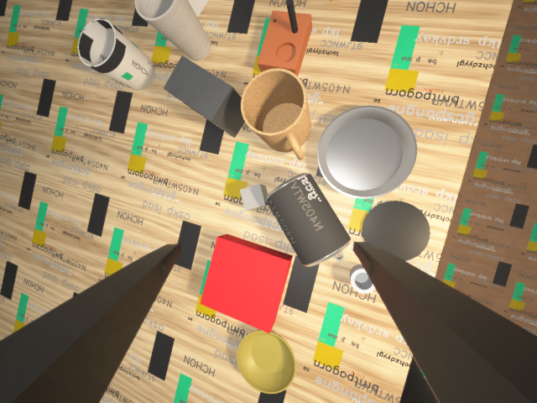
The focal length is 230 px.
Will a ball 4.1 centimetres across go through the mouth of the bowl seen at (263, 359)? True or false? True.
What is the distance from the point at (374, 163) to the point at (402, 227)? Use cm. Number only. 9.7
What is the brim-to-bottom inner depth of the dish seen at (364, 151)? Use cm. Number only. 1.6
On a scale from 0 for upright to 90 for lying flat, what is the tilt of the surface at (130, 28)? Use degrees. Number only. 90
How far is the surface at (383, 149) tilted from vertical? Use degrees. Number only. 90
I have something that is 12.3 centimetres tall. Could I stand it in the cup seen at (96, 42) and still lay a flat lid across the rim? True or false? False.
